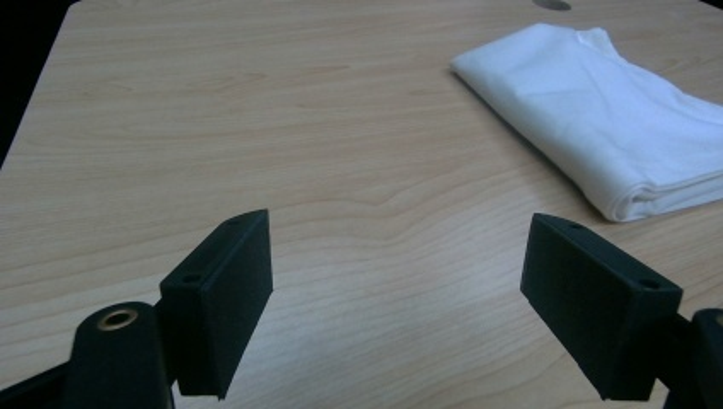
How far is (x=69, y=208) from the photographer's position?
0.644ft

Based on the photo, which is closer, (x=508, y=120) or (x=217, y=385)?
(x=217, y=385)

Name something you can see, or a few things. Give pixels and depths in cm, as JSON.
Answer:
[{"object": "white cloth", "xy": [614, 120], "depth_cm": 24.4}]

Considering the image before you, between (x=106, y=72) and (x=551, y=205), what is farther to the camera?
(x=106, y=72)

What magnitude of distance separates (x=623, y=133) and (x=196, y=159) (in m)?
0.271

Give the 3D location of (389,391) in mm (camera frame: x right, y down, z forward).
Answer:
(12, 74, 146)

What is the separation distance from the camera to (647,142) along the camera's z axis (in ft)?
0.774

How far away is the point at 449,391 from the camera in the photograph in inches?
5.81

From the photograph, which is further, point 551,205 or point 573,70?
point 573,70

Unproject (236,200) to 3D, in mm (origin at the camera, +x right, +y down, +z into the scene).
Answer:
(-70, -2, 209)

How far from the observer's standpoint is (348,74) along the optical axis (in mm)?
315

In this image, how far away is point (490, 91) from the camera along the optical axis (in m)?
0.282

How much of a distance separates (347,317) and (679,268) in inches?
7.12

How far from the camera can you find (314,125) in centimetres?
26.2

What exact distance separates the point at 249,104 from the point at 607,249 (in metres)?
0.252

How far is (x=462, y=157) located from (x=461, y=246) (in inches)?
2.98

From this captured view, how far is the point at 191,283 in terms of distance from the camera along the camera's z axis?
65 millimetres

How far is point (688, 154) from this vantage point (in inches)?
9.12
